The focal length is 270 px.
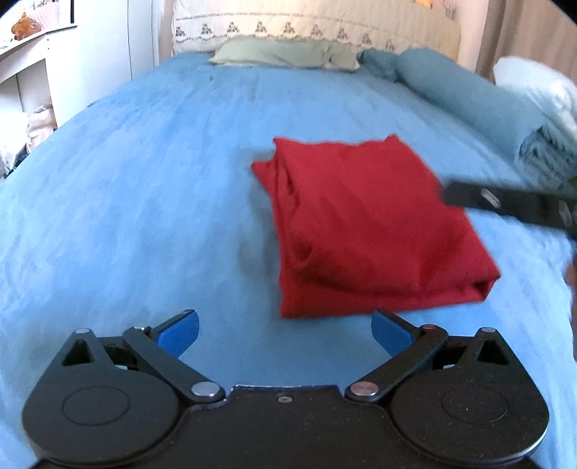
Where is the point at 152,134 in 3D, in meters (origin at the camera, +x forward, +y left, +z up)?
(0.393, 0.231, 0.196)

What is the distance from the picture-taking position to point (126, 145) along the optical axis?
362mm

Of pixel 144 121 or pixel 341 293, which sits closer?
pixel 341 293

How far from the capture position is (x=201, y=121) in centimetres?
44.0

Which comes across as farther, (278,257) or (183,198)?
(183,198)

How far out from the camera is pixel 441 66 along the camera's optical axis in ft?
2.50

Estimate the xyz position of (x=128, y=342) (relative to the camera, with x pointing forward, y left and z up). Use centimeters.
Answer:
(7.9, 5.6, -3.2)

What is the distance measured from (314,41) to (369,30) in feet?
1.61

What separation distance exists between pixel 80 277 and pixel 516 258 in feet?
1.65

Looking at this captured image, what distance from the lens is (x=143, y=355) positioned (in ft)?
0.24

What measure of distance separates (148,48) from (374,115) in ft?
4.62

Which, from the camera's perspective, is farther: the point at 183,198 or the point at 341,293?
the point at 183,198

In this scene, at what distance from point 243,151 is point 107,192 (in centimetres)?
19.6

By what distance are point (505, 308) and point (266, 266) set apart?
251 mm

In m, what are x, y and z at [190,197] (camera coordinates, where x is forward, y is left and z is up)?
(0.285, 0.107, 0.058)

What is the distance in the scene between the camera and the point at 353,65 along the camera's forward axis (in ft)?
3.33

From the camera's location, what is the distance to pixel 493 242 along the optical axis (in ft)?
0.94

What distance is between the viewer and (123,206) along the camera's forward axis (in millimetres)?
262

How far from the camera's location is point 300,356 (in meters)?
0.18

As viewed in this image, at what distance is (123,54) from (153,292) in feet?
4.62

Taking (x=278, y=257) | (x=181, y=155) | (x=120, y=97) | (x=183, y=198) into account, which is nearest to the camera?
(x=278, y=257)

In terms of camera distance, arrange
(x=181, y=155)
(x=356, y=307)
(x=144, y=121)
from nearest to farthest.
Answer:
(x=356, y=307), (x=181, y=155), (x=144, y=121)

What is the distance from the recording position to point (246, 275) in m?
0.22
